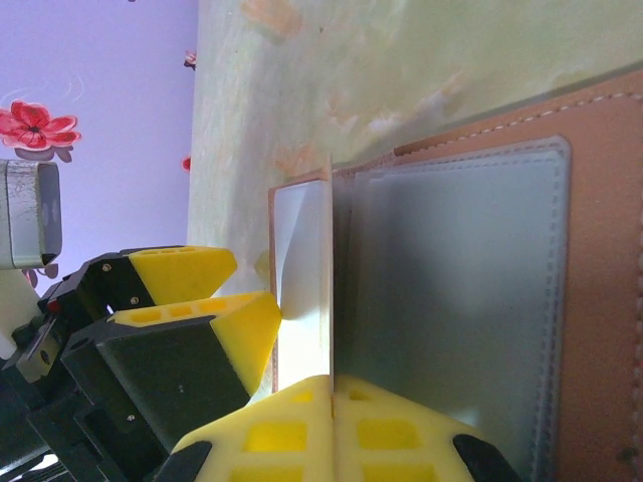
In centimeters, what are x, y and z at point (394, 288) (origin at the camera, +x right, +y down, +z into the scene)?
(2.0, 1.3, 11.0)

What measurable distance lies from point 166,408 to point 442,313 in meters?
0.10

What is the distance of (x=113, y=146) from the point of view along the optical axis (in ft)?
2.05

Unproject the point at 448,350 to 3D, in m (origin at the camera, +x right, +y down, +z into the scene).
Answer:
(0.028, 0.025, 0.089)

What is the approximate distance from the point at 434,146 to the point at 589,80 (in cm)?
3.7

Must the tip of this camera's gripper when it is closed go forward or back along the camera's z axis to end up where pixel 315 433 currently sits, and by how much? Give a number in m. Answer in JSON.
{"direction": "back", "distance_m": 0.027}

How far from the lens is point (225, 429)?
6.8 centimetres

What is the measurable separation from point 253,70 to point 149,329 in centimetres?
19.9

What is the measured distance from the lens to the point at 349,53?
0.14m

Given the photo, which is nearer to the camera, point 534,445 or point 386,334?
point 534,445

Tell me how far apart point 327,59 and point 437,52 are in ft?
0.23

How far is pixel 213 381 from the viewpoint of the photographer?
0.14 metres

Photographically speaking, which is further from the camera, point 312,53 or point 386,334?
point 312,53

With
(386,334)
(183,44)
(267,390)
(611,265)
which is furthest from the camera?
(183,44)

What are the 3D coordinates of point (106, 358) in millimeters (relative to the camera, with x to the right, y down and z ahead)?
(-71, 38, 126)

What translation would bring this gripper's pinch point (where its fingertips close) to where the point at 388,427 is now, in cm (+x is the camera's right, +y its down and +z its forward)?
(1.0, -0.2, -2.1)

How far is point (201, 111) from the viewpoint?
0.50 m

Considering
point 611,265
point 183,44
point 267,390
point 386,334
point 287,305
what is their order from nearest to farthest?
point 611,265
point 386,334
point 287,305
point 267,390
point 183,44

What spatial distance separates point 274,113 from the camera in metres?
0.22

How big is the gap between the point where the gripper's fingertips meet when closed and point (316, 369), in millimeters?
49

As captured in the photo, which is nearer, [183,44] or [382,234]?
[382,234]

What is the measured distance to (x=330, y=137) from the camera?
0.15m

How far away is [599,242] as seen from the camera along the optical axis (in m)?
0.06

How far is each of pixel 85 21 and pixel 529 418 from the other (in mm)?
763

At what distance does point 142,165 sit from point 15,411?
0.56 metres

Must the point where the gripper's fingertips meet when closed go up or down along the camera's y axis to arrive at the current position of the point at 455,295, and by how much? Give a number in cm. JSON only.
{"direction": "up", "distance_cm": 2.4}

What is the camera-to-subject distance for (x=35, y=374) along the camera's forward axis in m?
0.14
